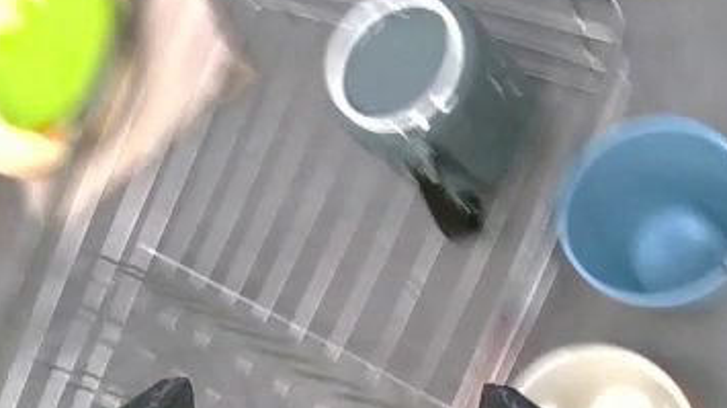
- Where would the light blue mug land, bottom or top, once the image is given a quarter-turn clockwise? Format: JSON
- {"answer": "bottom"}
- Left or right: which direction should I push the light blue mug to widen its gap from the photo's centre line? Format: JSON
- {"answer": "right"}
